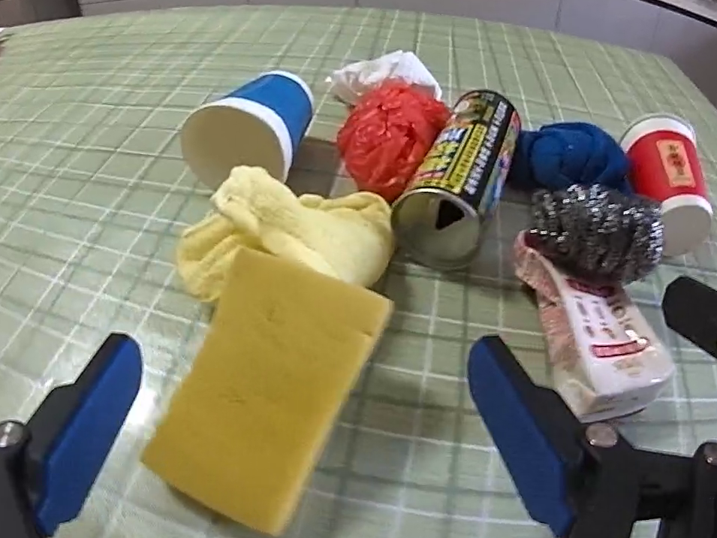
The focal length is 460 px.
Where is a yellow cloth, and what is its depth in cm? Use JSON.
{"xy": [290, 231], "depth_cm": 20.1}
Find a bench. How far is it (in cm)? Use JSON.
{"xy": [12, 231], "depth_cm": 28.3}
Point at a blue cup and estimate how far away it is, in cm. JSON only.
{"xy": [252, 133], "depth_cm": 26.5}
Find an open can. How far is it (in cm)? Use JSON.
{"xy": [455, 178], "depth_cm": 22.4}
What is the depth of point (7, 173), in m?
0.338
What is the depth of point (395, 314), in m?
0.226
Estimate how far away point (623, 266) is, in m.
0.176
